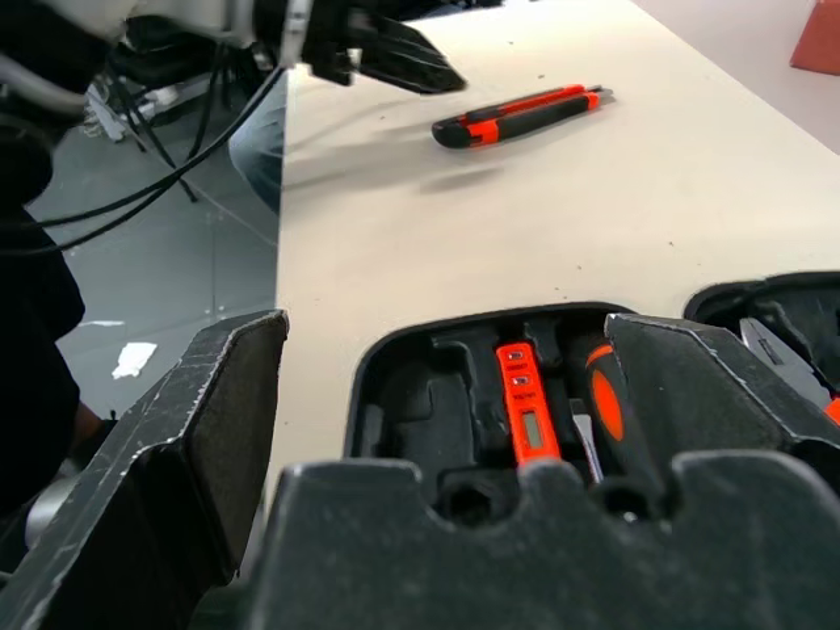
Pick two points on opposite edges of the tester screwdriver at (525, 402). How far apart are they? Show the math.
Physical span ≈ 1.7 cm
Edge pixels: (506, 406), (545, 399)
Span in pixels = √((545 - 506)² + (406 - 399)²) = 40 px
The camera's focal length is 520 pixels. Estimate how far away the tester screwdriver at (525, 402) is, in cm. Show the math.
Distance = focal length · physical span / span in pixels = 520 · 1.7 / 40 = 22.1 cm
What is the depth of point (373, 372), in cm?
23.7
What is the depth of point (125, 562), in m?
0.054
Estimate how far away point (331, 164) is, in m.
0.408
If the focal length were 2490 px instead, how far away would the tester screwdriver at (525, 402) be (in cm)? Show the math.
Distance = focal length · physical span / span in pixels = 2490 · 1.7 / 40 = 105.8 cm
